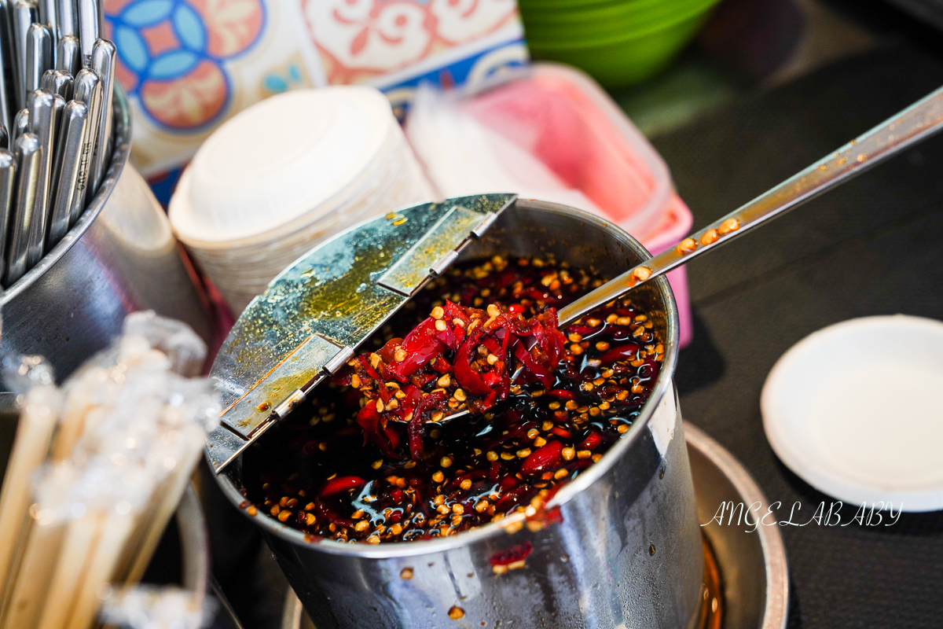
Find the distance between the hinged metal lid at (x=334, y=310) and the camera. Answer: approx. 363 millimetres
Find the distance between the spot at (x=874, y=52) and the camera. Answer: approx. 644 millimetres
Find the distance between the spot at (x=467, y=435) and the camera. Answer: approx. 342 millimetres
